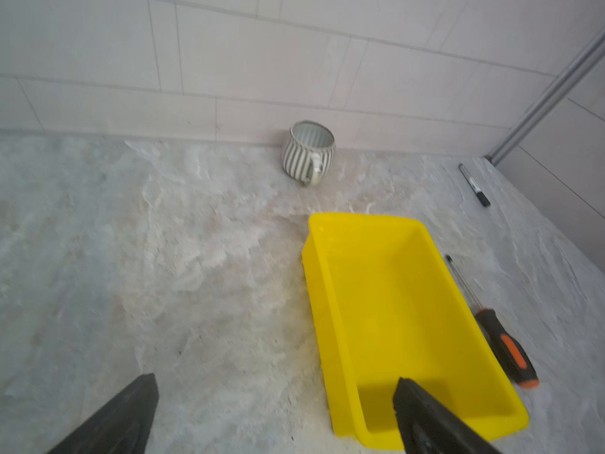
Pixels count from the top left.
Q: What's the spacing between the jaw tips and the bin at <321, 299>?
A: The bin at <321, 299> is 19.7cm away.
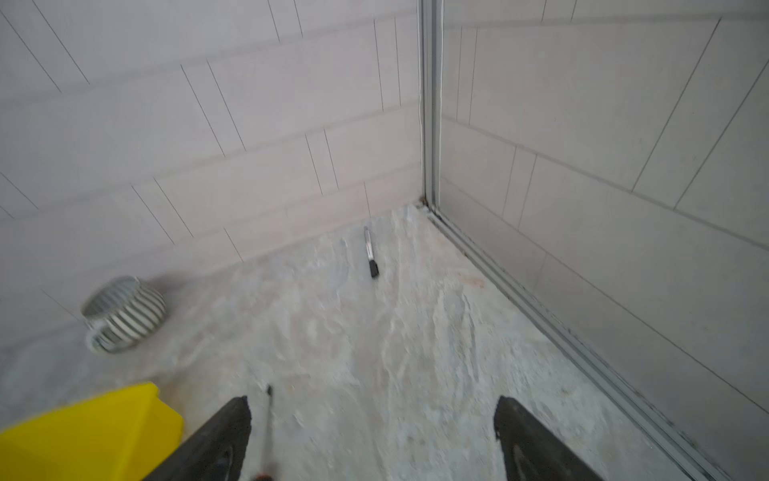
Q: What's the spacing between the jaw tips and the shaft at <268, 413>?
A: The shaft at <268, 413> is 30.6cm away.
